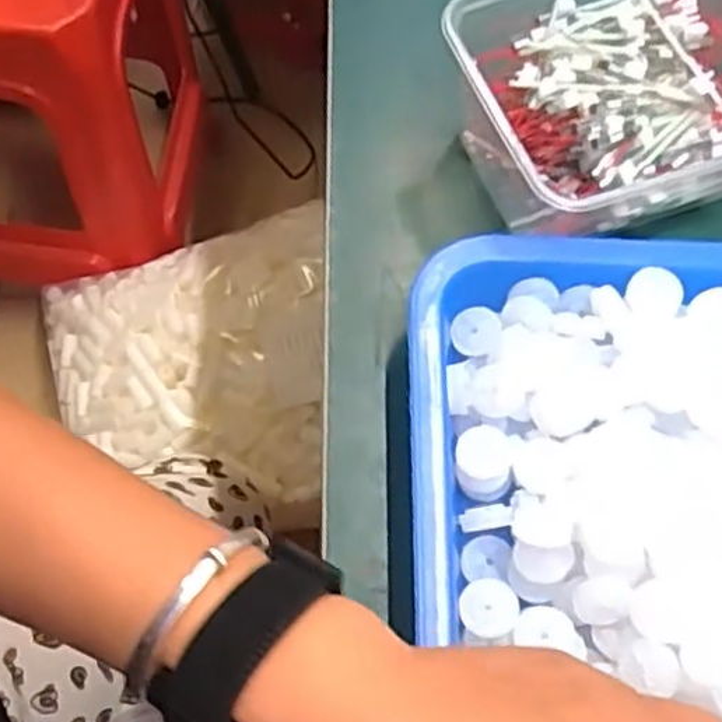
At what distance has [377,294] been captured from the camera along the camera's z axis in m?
0.407

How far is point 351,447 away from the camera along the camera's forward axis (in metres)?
0.371

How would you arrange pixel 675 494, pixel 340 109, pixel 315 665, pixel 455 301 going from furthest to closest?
pixel 340 109
pixel 455 301
pixel 675 494
pixel 315 665

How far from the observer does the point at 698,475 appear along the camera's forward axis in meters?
0.346

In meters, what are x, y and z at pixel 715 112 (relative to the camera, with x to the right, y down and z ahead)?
(0.157, -0.109, 0.428)

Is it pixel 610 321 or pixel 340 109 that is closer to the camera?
pixel 610 321

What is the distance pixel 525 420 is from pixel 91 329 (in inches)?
30.76

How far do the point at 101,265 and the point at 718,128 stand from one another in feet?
2.754

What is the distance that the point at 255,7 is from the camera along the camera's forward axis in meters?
1.561

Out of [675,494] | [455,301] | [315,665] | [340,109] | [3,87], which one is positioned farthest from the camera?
[3,87]

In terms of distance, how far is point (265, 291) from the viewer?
38.89 inches

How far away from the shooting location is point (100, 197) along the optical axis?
1114 mm

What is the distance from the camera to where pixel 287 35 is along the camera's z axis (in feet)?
5.231

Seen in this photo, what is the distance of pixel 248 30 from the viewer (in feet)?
5.204

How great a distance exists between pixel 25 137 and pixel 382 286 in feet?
3.965

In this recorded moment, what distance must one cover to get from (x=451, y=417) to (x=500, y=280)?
67 mm

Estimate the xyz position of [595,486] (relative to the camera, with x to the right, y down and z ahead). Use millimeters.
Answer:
(86, 48, 331)

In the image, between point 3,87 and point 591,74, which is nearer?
point 591,74

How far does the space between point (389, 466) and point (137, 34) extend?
1.145 meters

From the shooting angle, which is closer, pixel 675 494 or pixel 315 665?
pixel 315 665

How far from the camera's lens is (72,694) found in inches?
19.50

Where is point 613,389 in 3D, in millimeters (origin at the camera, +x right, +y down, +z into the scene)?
(98, 13, 357)
